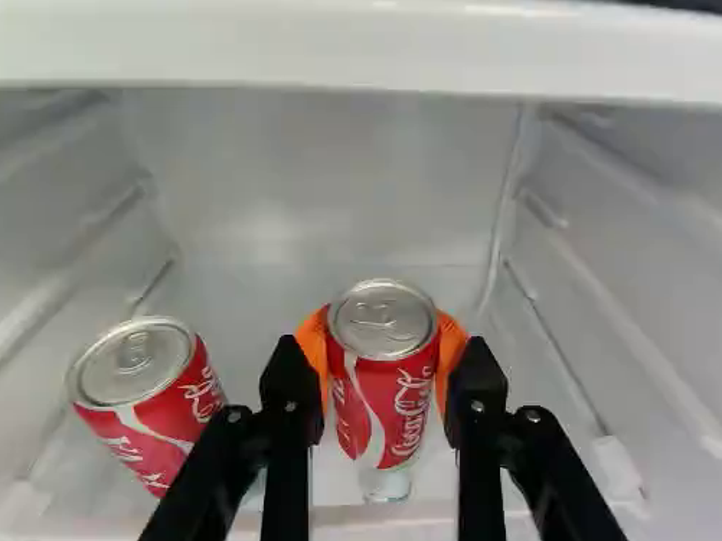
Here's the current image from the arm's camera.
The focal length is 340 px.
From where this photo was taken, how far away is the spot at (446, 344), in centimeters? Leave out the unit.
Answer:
16.1
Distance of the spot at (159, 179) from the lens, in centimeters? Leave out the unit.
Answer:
36.3
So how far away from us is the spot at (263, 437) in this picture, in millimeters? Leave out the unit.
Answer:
120
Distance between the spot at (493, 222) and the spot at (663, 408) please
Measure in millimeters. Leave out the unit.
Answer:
254
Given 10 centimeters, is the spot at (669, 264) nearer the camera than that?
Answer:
No.
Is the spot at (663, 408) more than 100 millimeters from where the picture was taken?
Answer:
Yes.
